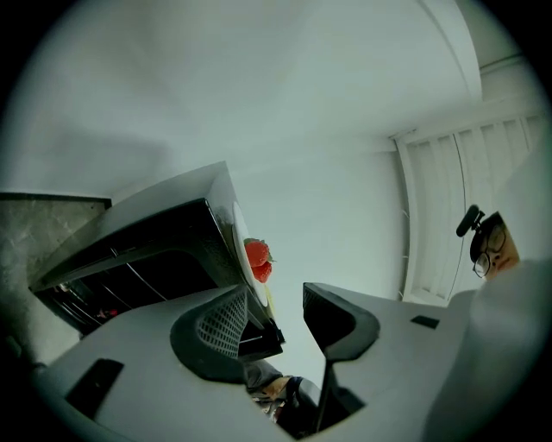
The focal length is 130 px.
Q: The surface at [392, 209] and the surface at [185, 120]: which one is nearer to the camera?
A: The surface at [185, 120]
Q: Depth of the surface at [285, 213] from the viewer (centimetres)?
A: 86.2 centimetres
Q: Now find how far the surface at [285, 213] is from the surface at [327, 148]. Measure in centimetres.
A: 58.5 centimetres
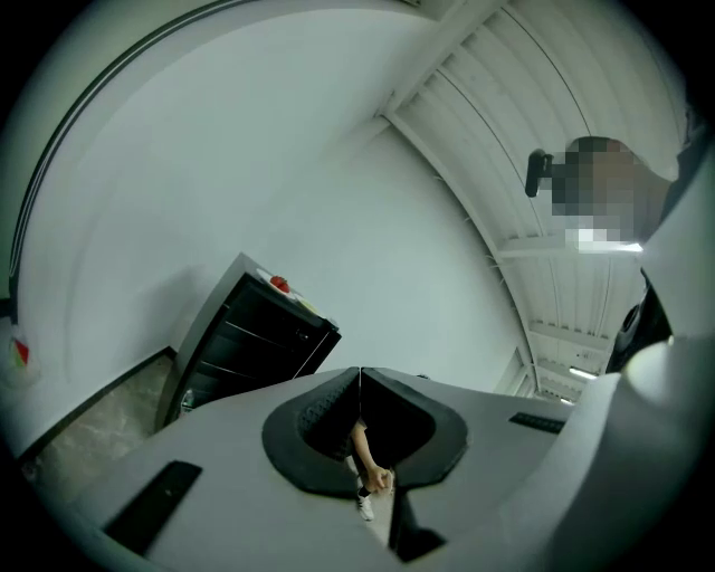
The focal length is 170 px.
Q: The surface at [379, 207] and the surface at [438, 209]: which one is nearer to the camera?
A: The surface at [379, 207]
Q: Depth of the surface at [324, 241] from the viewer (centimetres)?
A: 117.3 centimetres
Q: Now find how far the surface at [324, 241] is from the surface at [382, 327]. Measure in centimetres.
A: 81.8 centimetres
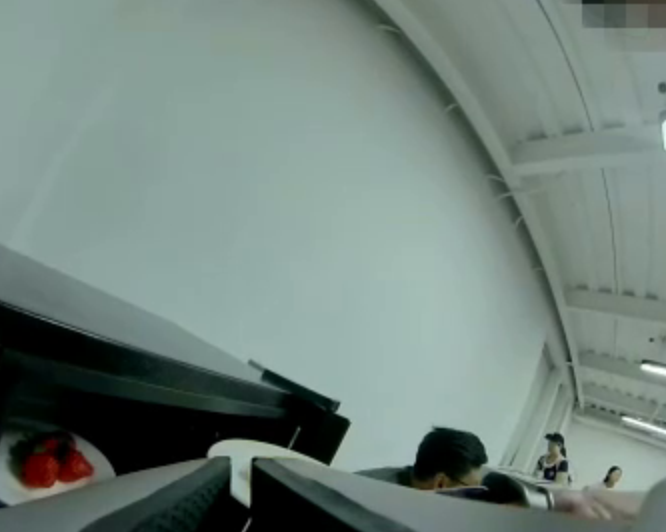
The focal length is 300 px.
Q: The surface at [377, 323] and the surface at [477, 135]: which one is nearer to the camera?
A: The surface at [377, 323]
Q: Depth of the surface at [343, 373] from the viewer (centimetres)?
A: 117.6 centimetres
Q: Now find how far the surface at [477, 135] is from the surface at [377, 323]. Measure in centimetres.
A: 138.6 centimetres
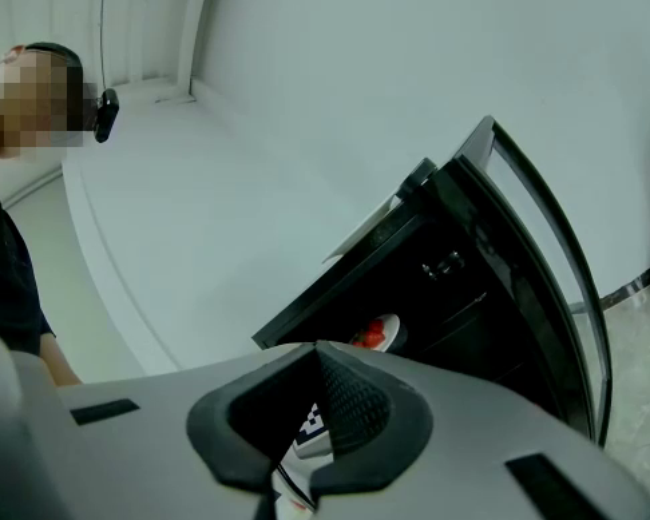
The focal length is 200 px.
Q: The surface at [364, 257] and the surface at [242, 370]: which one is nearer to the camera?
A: The surface at [242, 370]
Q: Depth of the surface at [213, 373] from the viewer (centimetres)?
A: 7.0 centimetres
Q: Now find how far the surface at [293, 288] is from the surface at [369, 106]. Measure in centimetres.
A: 80.0 centimetres
